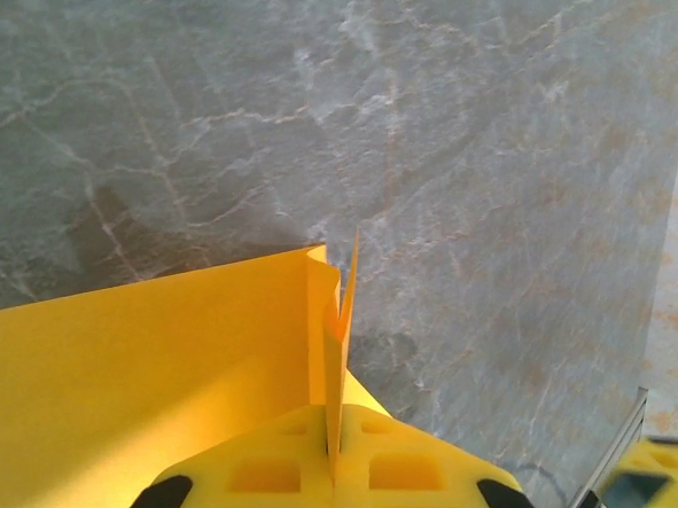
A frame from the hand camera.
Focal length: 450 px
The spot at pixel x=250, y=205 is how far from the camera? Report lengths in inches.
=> 4.1in
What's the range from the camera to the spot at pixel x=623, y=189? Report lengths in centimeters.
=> 33.5cm
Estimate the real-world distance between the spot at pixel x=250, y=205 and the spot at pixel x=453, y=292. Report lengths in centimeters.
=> 10.3cm
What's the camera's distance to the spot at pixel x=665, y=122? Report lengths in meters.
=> 0.396m
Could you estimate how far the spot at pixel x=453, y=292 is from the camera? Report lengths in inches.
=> 7.0in
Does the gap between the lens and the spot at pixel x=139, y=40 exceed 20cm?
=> no
